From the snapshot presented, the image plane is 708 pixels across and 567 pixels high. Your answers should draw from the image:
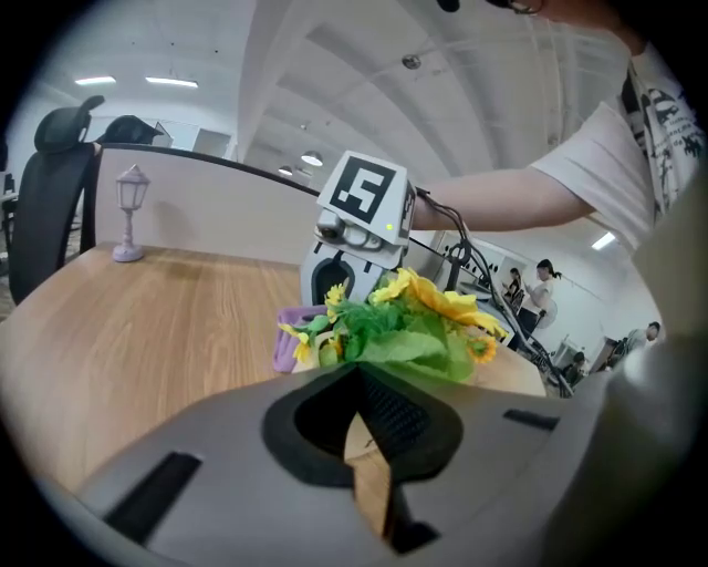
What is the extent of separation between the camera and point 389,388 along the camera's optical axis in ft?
0.24

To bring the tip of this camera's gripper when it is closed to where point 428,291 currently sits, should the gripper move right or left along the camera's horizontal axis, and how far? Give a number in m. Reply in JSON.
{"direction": "right", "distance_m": 0.052}

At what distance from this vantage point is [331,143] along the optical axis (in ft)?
13.60

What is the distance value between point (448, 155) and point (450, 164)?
0.38 m

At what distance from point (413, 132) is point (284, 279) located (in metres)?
4.43

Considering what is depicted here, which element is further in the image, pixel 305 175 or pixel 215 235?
pixel 305 175

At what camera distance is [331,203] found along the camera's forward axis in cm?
15.2

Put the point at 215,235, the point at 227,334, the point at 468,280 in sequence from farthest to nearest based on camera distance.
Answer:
the point at 468,280
the point at 215,235
the point at 227,334

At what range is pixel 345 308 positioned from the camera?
13.3cm

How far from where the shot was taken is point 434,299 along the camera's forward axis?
12.7cm

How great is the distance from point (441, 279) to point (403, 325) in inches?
52.04

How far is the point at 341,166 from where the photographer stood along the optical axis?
0.457 ft

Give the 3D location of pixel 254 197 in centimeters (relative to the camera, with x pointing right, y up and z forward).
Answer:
(-26.9, 22.6, 38.5)

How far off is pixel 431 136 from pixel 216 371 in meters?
4.65

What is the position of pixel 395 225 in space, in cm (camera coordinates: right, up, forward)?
(3.3, 4.5, 12.9)

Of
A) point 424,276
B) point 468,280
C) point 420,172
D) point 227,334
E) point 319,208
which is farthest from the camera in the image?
point 420,172

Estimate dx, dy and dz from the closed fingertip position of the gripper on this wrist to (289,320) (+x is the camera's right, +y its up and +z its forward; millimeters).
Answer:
(-68, 17, 36)

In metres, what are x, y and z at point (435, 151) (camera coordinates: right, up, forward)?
(2.003, 3.215, 3.260)

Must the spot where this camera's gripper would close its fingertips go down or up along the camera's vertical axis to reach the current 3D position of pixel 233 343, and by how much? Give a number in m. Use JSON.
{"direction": "down", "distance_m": 0.025}

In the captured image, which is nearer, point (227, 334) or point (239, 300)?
point (227, 334)

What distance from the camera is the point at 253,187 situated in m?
0.37

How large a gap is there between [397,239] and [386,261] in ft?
0.10

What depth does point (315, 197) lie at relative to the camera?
1.599ft

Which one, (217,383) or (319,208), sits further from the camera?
(319,208)

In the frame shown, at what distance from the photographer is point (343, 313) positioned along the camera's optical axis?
131 mm

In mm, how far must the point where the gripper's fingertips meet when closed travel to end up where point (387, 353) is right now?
16

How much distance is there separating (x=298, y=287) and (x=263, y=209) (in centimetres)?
24.6
